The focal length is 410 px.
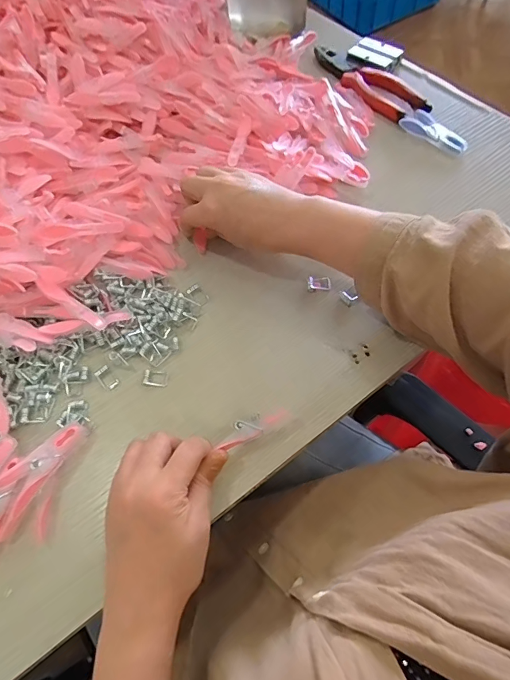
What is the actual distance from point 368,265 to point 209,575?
0.333 m

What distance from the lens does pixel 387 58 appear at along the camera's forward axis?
0.547 m

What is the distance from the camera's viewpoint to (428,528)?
0.747 ft

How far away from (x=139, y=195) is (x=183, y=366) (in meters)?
0.207

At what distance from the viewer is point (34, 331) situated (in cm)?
37.1

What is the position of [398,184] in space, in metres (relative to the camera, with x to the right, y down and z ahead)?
(0.177, -0.191, 0.511)

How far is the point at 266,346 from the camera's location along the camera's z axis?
1.245 ft

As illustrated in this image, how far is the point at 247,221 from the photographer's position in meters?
0.360

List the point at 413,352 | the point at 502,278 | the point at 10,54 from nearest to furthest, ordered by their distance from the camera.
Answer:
the point at 502,278 → the point at 413,352 → the point at 10,54

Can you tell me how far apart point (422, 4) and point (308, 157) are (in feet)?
7.842

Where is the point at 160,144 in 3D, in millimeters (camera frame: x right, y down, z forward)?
(-114, -236, 501)

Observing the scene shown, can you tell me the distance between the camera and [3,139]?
433 mm

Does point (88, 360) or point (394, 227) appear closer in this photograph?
point (394, 227)

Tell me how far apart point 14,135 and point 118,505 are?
0.397 meters

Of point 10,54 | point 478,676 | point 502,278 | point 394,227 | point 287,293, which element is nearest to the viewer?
point 478,676

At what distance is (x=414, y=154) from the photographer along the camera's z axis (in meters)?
0.493

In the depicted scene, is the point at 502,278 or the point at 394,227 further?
the point at 394,227

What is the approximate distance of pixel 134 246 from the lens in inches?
16.55

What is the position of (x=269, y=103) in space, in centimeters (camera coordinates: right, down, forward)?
(1.7, -27.3, 47.9)

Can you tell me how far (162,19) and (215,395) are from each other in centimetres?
51.2

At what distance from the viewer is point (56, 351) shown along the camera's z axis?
386 mm

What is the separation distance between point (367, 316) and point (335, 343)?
40 mm

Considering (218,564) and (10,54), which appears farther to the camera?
(10,54)
